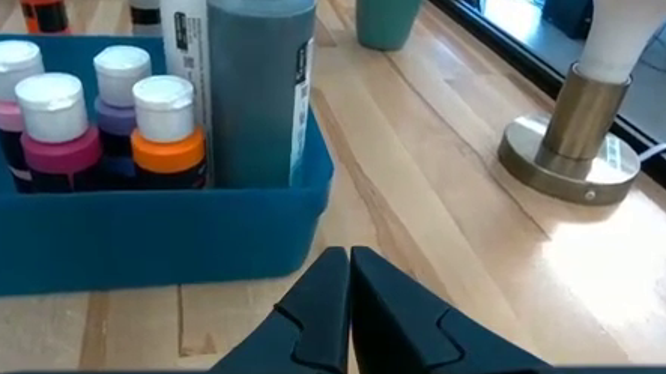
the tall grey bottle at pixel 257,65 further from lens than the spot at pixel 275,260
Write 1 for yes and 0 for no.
0
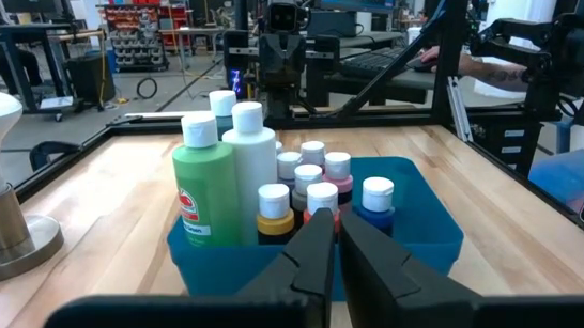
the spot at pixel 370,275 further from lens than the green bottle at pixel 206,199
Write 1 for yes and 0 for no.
0
